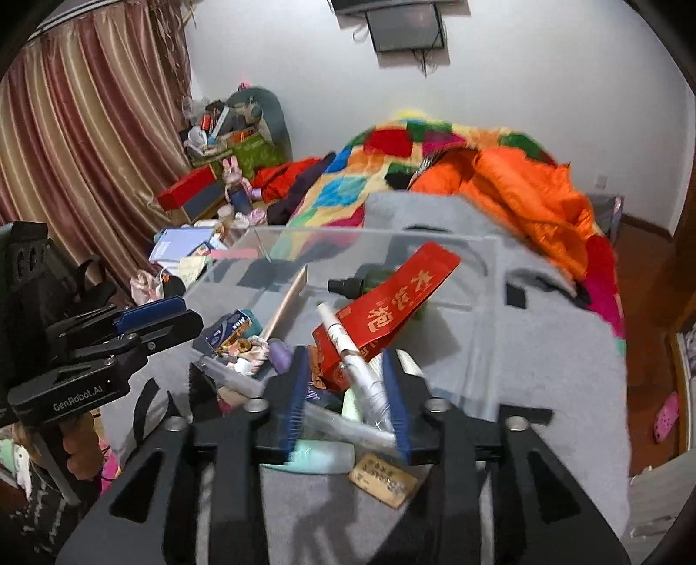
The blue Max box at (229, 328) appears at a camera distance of 24.5 cm.
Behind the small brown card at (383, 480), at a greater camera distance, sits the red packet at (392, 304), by 5.3 cm.
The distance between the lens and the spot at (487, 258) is 19.3 cm.
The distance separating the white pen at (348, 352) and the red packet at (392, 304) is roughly 4.8 cm.
